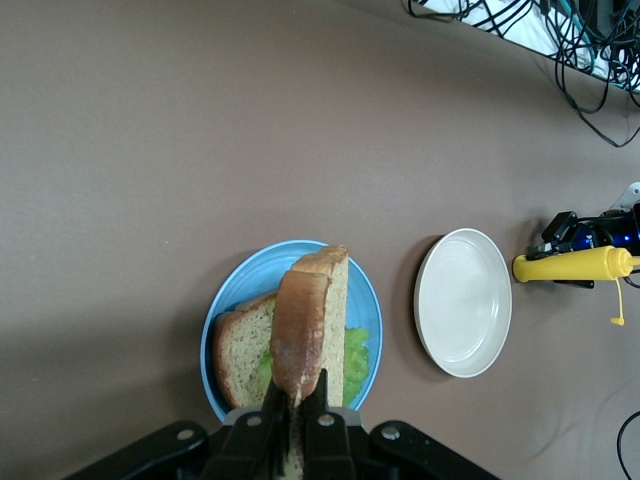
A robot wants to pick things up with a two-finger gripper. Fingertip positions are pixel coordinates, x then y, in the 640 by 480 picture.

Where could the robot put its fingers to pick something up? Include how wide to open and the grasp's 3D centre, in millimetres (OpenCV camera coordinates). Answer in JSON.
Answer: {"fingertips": [[404, 287], [442, 310]], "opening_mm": 79, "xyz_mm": [131, 72, 505]}

